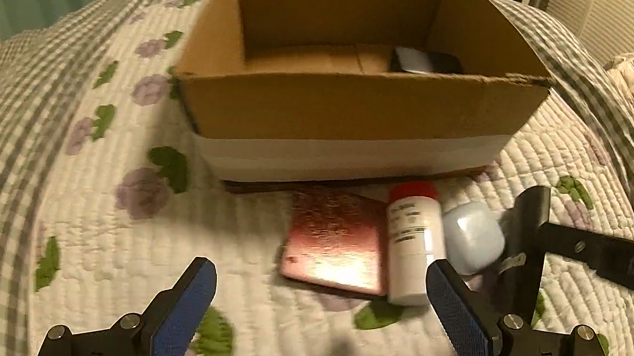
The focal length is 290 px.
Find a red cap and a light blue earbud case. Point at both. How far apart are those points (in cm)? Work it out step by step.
Red cap: pixel (412, 190), depth ≈ 17.9 cm
Light blue earbud case: pixel (473, 237), depth ≈ 17.0 cm
Offset across the image ≈ 5.2 cm
Depth offset = 17.9 - 17.0 = 0.9 cm
Total distance = sqrt(offset across the image^2 + depth offset^2) = sqrt(5.2^2 + 0.9^2) = 5.3 cm
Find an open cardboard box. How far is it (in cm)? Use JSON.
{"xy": [360, 105], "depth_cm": 13.3}
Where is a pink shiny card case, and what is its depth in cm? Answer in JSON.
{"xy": [336, 240], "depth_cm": 17.5}
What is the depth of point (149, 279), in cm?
14.7
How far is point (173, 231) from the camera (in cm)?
16.7
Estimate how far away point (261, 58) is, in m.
0.278
